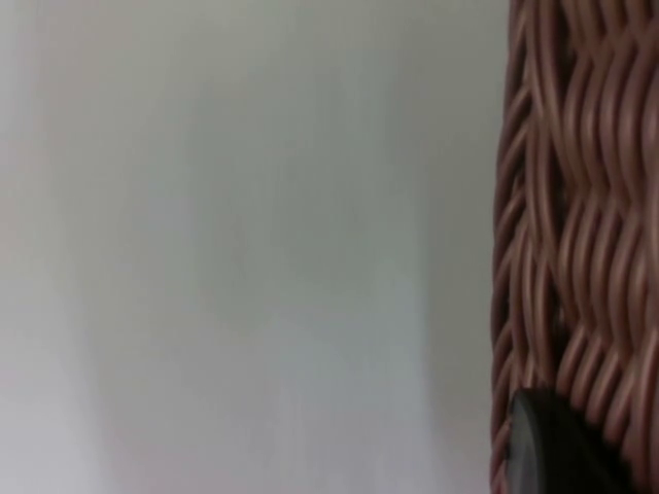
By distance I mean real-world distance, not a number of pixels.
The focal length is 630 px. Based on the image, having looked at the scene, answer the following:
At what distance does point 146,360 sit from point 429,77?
0.488ft

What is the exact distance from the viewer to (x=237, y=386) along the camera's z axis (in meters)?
0.220

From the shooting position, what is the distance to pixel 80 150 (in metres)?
0.196

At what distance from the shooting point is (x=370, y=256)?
9.44 inches

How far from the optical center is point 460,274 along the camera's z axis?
10.14 inches

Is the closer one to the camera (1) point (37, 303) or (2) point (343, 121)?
(1) point (37, 303)

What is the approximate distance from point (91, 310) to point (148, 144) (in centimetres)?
5.6

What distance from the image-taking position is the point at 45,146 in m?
0.192

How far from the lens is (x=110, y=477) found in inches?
7.99

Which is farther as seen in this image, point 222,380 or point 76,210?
point 222,380

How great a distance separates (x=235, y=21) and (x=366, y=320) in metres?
0.116

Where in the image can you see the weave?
(576, 205)

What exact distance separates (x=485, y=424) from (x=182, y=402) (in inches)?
5.04

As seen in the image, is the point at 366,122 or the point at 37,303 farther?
the point at 366,122

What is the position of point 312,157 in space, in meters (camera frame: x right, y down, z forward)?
(-0.008, -0.036, 0.228)

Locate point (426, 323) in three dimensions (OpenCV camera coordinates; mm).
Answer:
(37, 26, 252)

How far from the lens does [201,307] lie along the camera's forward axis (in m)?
0.213

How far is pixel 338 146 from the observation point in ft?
0.761
